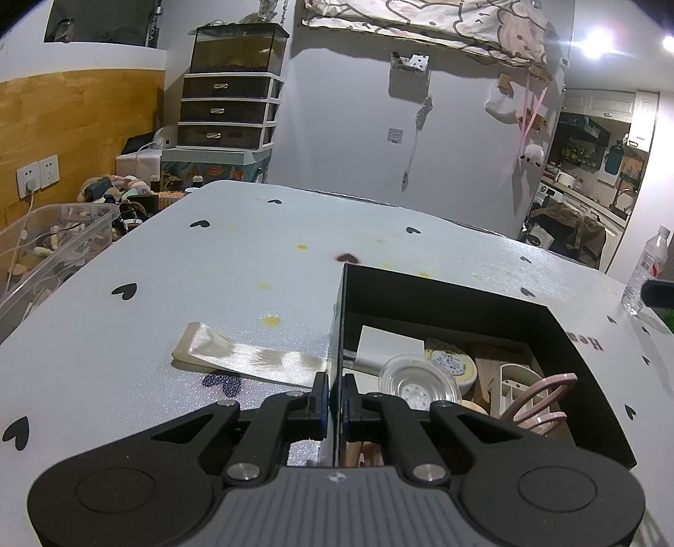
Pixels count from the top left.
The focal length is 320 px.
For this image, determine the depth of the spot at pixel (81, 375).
Approx. 7 in
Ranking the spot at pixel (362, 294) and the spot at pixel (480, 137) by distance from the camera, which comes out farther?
The spot at pixel (480, 137)
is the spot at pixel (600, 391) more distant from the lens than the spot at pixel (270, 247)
No
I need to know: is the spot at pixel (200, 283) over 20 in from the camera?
No
